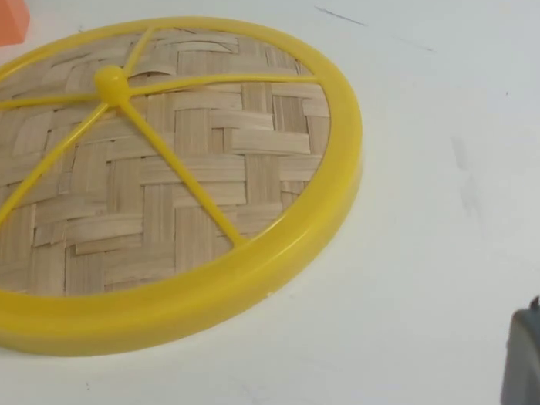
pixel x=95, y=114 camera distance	31.8 centimeters
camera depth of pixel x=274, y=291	28.3 centimeters
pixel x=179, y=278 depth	26.4 centimeters
